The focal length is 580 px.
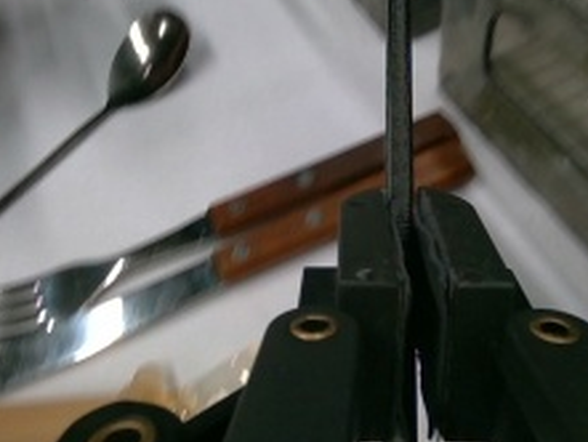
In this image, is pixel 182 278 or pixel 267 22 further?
pixel 267 22

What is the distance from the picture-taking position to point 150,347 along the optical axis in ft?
0.637

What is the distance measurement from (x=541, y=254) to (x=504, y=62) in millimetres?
65

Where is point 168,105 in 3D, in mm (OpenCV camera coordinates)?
(-55, -52, 260)

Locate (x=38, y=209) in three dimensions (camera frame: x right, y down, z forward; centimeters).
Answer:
(-10.0, -0.5, 23.7)

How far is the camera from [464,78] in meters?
0.212

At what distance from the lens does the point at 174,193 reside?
230 mm

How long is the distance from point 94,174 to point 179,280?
7.2 cm

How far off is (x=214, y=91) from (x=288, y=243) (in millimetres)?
98

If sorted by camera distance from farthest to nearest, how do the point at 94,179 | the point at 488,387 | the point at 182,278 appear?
the point at 94,179
the point at 182,278
the point at 488,387

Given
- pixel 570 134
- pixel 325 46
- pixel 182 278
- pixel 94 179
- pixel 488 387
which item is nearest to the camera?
pixel 488 387

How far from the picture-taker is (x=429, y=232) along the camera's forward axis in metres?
0.085

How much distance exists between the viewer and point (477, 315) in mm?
68

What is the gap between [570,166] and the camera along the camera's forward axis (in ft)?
0.564

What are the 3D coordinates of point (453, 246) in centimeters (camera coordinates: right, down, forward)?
(2.2, 0.3, 7.7)

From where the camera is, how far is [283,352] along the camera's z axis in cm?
6.3

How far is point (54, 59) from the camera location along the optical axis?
0.292 meters

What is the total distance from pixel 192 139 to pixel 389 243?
17.8 cm

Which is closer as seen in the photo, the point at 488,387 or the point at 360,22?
the point at 488,387

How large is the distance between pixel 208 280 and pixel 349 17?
0.154m

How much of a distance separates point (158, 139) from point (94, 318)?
0.082m

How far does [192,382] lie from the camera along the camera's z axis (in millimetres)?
184
